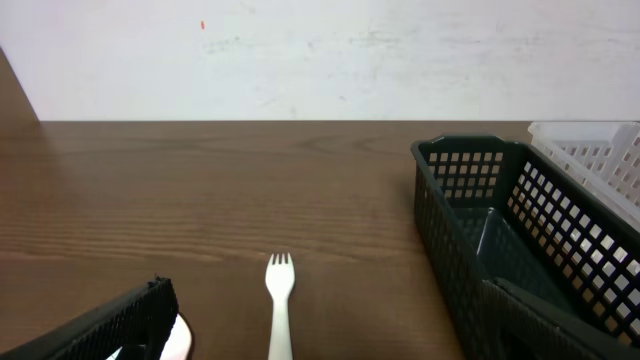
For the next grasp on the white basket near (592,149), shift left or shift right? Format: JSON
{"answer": "right"}

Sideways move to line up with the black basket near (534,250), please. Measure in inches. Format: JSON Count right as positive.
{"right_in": 8.2}

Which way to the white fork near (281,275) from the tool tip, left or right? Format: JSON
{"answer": "left"}

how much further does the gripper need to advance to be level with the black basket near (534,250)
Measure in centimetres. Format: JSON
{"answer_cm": 18.3}

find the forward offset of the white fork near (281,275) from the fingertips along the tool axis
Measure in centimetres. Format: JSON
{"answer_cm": 15.4}

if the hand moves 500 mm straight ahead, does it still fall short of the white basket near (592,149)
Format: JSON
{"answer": false}

